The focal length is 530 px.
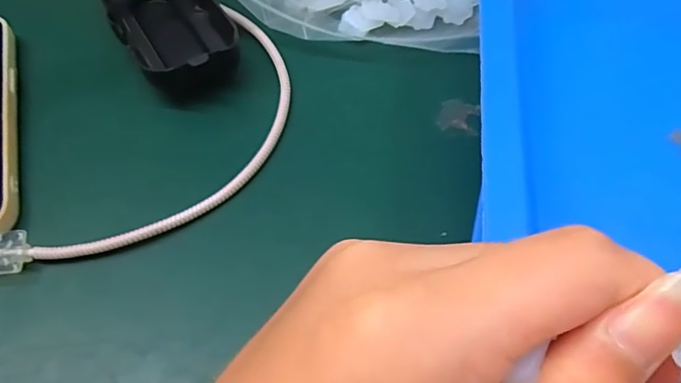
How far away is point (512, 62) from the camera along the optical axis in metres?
0.200

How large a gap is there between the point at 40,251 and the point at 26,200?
0.039 m

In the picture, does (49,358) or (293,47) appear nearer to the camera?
(49,358)

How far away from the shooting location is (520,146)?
17.9 centimetres

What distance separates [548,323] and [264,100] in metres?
0.211

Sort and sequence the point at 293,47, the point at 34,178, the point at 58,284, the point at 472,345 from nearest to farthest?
the point at 472,345 < the point at 58,284 < the point at 34,178 < the point at 293,47

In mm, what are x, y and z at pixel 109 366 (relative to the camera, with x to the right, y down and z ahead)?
(-86, 66, 200)

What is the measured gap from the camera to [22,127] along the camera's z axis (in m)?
0.271

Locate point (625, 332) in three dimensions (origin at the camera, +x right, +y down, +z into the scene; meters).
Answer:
(0.050, 0.025, 0.093)

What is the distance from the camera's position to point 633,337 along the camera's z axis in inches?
3.67

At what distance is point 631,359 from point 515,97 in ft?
0.385

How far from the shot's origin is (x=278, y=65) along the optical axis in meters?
0.284

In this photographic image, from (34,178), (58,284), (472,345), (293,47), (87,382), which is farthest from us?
(293,47)

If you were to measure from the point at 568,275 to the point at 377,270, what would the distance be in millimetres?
33

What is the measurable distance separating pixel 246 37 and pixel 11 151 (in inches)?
5.13

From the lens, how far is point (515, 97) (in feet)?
0.627

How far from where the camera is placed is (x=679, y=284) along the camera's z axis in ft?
0.304

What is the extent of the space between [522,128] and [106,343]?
0.176 m

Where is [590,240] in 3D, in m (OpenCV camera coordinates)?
(0.046, 0.009, 0.097)

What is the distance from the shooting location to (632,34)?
24.8 centimetres

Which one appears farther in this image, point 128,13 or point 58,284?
point 128,13

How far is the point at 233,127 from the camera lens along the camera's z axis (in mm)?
267

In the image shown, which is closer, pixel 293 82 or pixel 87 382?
pixel 87 382
